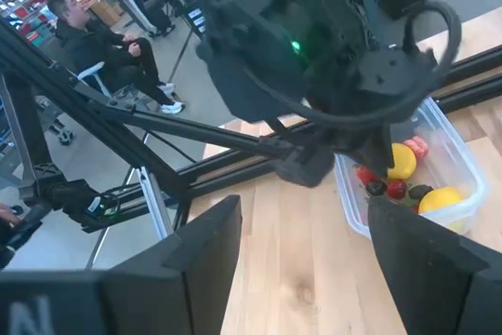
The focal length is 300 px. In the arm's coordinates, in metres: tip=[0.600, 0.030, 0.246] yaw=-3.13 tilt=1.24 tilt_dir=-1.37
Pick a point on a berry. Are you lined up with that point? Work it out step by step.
Berry: at (398, 186)
Where the gripper would land, going straight down: below the image
Offset right in the image ≈ 0.036 m
Offset up in the image ≈ 0.179 m
Image right, in the arm's axes = (cos(yaw), sin(yaw)) = (cos(-3.13), sin(-3.13)) = (-1.000, -0.012)
Image up, in the arm's axes = (-sin(yaw), cos(yaw)) = (0.012, -1.000)
Move = offset right × image right + offset up × image up = 0.036 × (-1.000, -0.012) + 0.179 × (0.012, -1.000) = (-0.034, -0.179) m
New position = tip + move = (0.600, 0.030) + (-0.034, -0.179) = (0.566, -0.149) m
Length of the move = √((-0.034)² + (-0.179)²) = 0.182 m
Lined up (within 0.02 m)? 0.182 ≥ 0.02, so no
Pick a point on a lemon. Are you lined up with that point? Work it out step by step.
Lemon: at (442, 196)
Where the gripper would land, going straight down: below the image
Offset right in the image ≈ 0.072 m
Offset up in the image ≈ 0.137 m
Image right, in the arm's axes = (cos(yaw), sin(yaw)) = (cos(-3.13), sin(-3.13)) = (-1.000, -0.012)
Image up, in the arm's axes = (-sin(yaw), cos(yaw)) = (0.012, -1.000)
Move = offset right × image right + offset up × image up = 0.072 × (-1.000, -0.012) + 0.137 × (0.012, -1.000) = (-0.070, -0.138) m
New position = tip + move = (0.600, 0.030) + (-0.070, -0.138) = (0.530, -0.108) m
Length of the move = √((-0.070)² + (-0.138)²) = 0.155 m
Lined up (within 0.02 m)? 0.155 ≥ 0.02, so no
